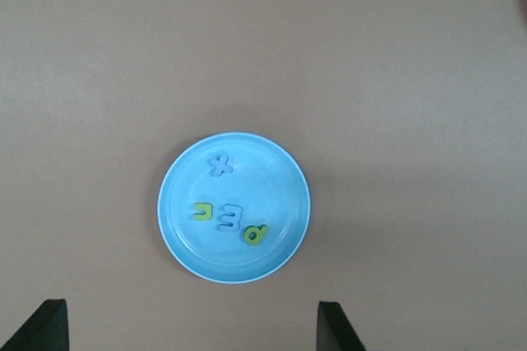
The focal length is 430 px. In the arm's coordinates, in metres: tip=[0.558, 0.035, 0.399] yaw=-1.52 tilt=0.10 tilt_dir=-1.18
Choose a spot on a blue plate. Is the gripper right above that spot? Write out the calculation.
Blue plate: at (279, 179)
Where the gripper would land: (183, 196)
Gap right in the image ≈ 0.130 m
Gap up in the image ≈ 0.017 m
Image right, in the arm's axes = (cos(yaw), sin(yaw)) = (cos(-1.52), sin(-1.52)) = (0.051, -0.999)
Image up, in the arm's axes = (-sin(yaw), cos(yaw)) = (0.999, 0.051)
Move = gap right × image right + gap up × image up = 0.130 × (0.051, -0.999) + 0.017 × (0.999, 0.051) = (0.024, -0.129) m
New position = tip + move = (0.558, 0.035) + (0.024, -0.129) = (0.582, -0.094) m
Distance to move = √(0.024² + (-0.129)²) = 0.131 m
Lined up (within 0.02 m)? 0.131 ≥ 0.02, so no
